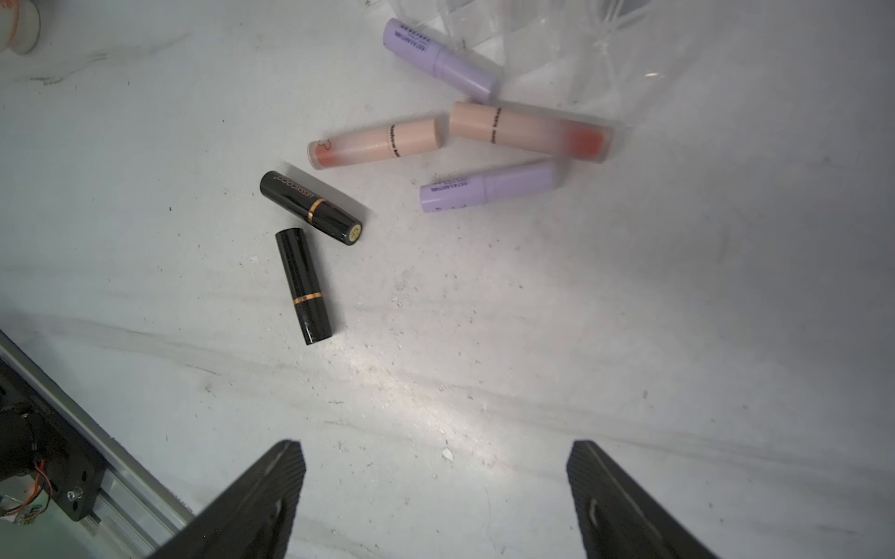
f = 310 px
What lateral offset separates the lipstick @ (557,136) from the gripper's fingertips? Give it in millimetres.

68 mm to the right

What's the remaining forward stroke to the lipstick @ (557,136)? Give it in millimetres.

approx. 130 mm

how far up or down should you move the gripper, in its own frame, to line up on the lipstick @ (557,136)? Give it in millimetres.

76 mm up

